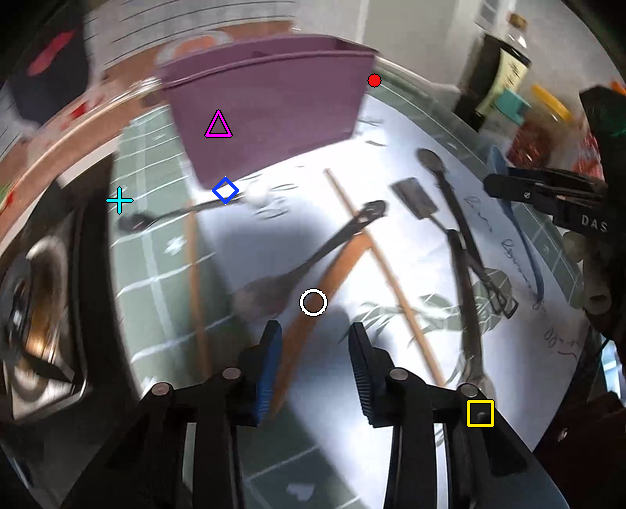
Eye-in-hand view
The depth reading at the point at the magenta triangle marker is 0.136 m.
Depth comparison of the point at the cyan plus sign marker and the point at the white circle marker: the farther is the point at the cyan plus sign marker.
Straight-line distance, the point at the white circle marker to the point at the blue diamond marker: 0.121 m.
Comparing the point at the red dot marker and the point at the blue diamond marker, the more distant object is the point at the red dot marker.
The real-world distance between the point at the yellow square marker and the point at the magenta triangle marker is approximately 0.203 m.
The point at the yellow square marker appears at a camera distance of 0.050 m.
